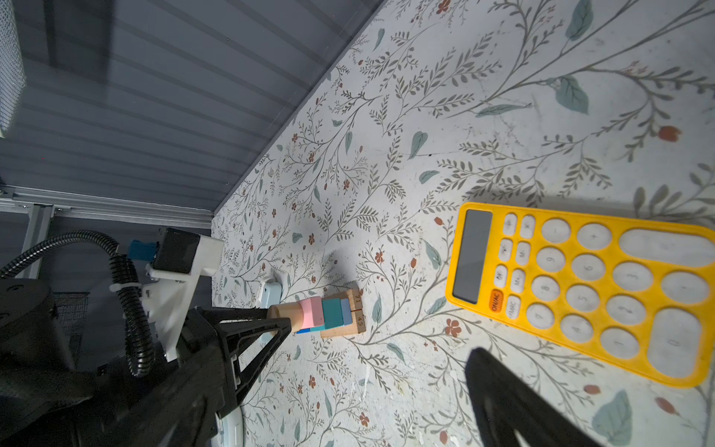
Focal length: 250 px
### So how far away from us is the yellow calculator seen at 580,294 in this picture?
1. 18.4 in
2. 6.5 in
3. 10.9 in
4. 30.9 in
2

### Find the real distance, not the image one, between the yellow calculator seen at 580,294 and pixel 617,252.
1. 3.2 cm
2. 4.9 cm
1

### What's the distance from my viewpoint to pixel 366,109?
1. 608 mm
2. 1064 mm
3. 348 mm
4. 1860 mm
3

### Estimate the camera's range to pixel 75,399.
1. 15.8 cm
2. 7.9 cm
1

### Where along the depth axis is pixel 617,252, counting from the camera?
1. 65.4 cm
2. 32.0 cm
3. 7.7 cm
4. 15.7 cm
4

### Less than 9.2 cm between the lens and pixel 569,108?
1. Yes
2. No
2

